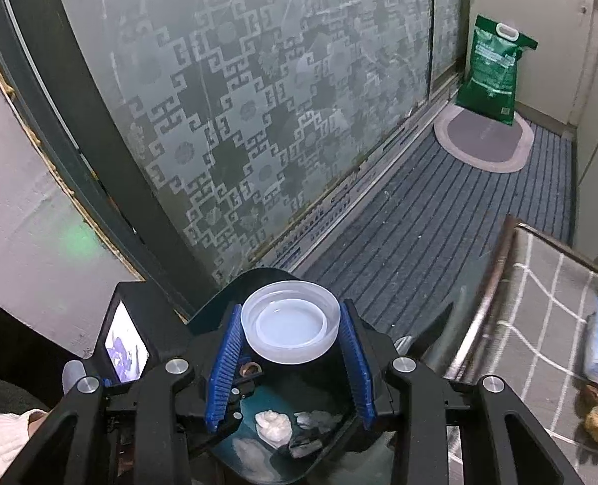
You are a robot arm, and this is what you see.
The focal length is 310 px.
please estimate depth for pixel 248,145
Depth: 430 mm.
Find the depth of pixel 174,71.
281 mm, roughly.
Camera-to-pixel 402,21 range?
It's roughly 563 mm from the lens.
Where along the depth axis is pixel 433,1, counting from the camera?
621 mm from the camera.
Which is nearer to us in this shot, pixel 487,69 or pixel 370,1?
Going with pixel 370,1.
